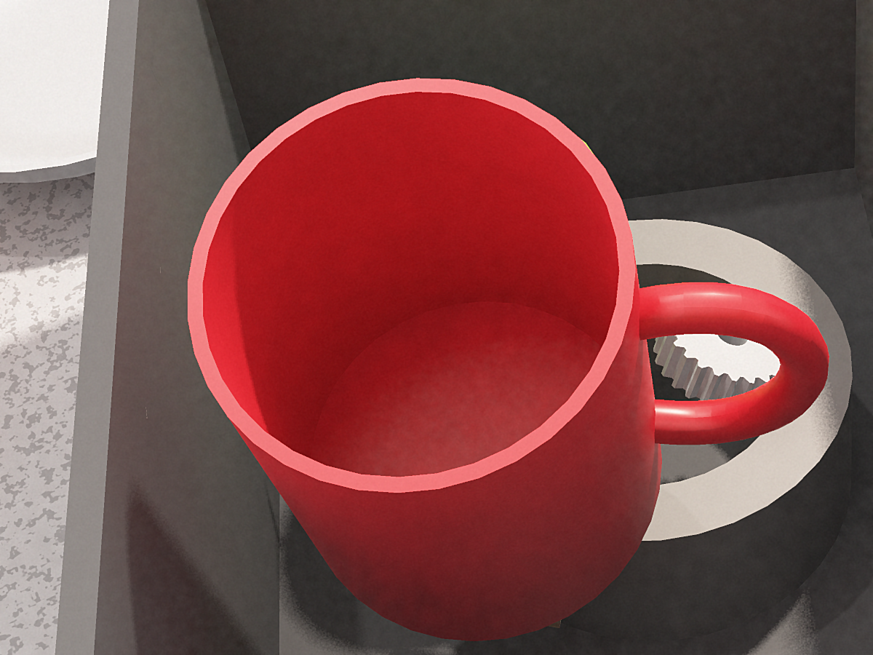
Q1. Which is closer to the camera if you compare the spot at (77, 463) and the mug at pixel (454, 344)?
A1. The spot at (77, 463)

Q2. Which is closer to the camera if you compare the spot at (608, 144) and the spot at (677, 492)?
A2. The spot at (677, 492)

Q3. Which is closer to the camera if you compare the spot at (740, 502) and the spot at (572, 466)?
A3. The spot at (572, 466)

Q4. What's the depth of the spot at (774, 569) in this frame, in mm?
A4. 544 mm

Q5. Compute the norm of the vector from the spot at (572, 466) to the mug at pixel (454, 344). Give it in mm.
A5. 107 mm

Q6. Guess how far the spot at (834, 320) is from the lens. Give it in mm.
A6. 555 mm

